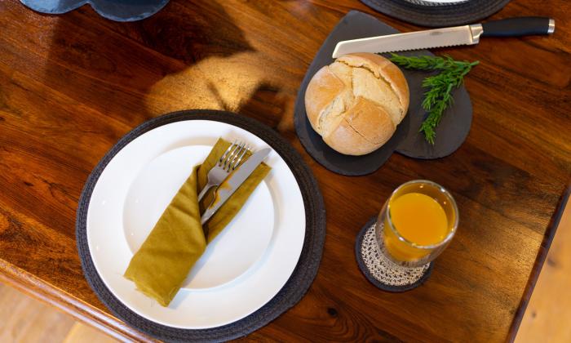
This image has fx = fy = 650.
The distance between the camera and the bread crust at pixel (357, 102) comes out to 31.7in.
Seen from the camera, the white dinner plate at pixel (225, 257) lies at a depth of 31.8in.
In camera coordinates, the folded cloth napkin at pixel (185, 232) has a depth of 31.4in.
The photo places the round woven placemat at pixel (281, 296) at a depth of 32.3in.
